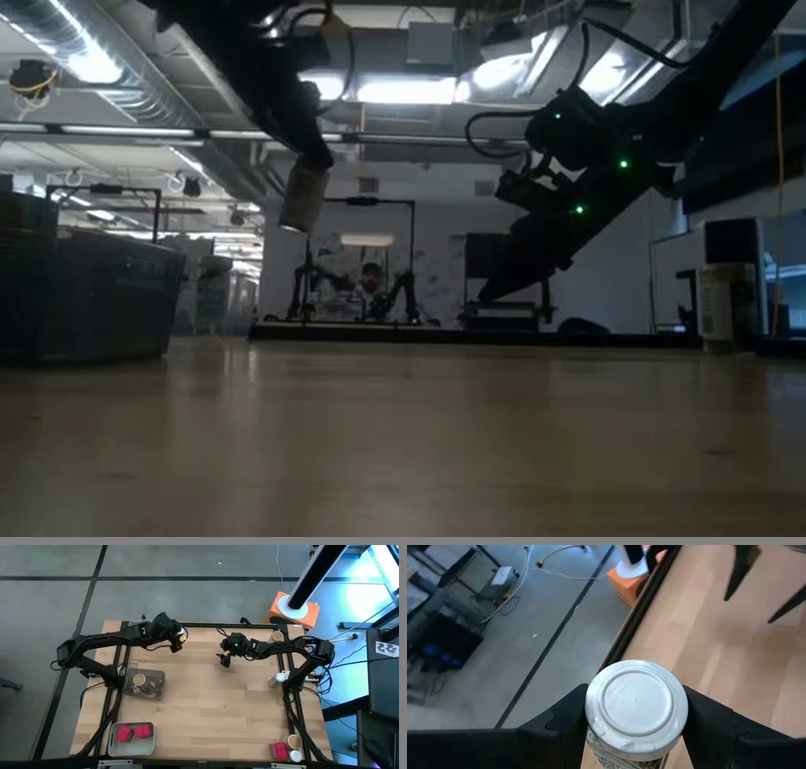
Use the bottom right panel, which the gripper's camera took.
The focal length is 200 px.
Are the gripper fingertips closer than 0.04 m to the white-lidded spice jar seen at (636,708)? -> yes
